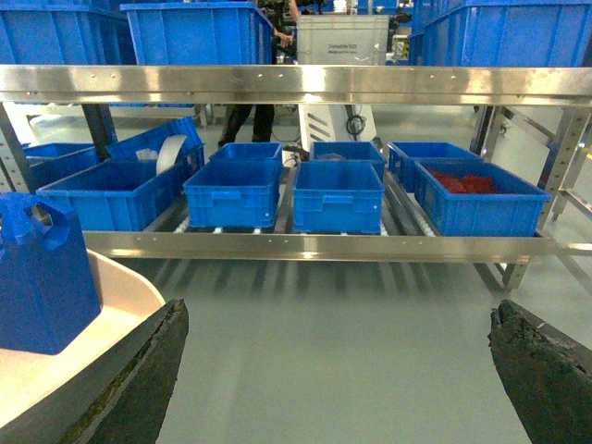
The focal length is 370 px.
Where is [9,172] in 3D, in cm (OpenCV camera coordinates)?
(-104.0, -20.7, 129.8)

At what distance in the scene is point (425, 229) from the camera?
4.474ft

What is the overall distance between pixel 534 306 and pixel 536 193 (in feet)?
1.698

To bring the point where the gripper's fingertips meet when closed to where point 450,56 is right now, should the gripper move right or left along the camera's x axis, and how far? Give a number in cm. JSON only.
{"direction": "right", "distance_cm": 40.9}

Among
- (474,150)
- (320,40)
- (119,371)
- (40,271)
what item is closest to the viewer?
(119,371)

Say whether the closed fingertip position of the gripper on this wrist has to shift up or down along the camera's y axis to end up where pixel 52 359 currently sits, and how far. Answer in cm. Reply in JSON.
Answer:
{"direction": "down", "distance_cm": 5.6}

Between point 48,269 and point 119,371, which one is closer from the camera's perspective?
point 119,371

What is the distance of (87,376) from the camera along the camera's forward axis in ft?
0.223

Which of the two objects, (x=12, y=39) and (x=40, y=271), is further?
(x=12, y=39)

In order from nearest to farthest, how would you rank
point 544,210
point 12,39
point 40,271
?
point 40,271
point 12,39
point 544,210

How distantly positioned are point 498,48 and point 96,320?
3.638 ft

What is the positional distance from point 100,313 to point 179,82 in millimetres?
896

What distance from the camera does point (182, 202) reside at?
1592 millimetres

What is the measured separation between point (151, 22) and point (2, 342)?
0.983 metres

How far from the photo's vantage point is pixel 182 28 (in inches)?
38.05

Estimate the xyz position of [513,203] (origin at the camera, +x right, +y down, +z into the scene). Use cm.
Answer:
(70.3, -8.9, 122.2)

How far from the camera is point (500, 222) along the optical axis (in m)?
1.257

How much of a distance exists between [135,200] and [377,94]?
33.80 inches

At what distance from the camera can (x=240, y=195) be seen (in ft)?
4.291

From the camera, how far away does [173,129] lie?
1.725 metres

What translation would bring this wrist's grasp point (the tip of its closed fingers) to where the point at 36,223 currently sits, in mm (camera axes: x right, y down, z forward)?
(-164, -27, 112)

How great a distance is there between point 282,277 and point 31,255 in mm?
1467

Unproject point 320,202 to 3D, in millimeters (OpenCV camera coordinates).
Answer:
(61, -98, 1278)

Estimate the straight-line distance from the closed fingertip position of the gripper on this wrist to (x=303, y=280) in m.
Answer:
1.547

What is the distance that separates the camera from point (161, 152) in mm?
1625

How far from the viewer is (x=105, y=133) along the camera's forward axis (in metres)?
1.827

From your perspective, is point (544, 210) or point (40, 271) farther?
point (544, 210)
